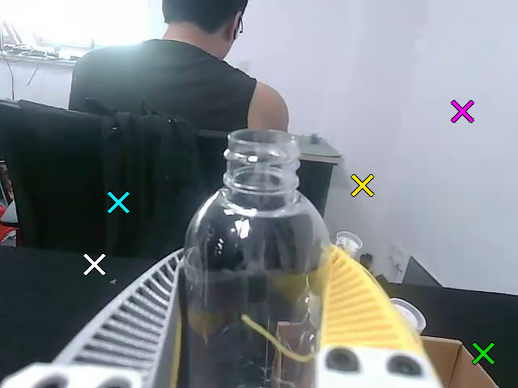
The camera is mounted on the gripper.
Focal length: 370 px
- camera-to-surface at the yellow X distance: 1746 millimeters.
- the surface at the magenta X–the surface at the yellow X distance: 664 millimeters.
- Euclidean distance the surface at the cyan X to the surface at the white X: 132 millimeters.
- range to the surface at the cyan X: 568 millimeters.
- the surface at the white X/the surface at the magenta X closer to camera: The surface at the white X.
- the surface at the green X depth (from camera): 393 millimeters.
